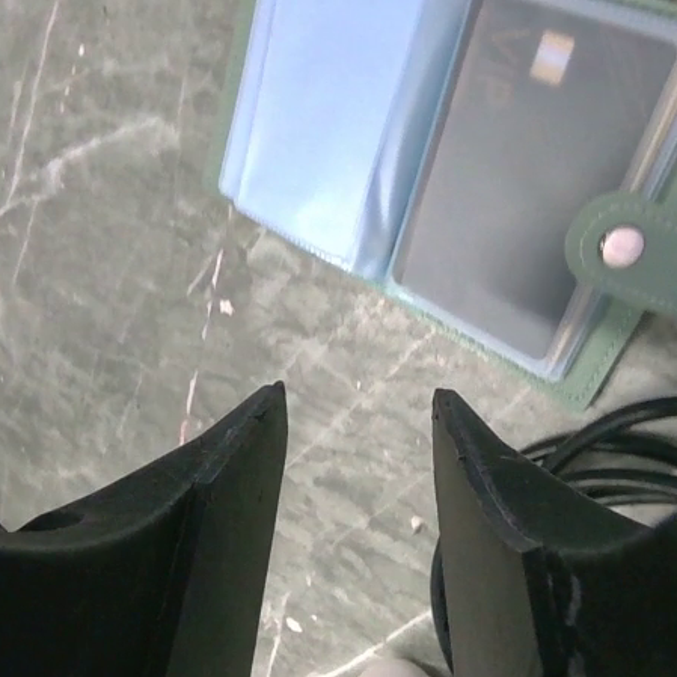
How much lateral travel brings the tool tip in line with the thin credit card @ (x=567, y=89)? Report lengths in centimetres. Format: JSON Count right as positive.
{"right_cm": 5.1}
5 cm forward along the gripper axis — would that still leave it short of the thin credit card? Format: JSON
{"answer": true}
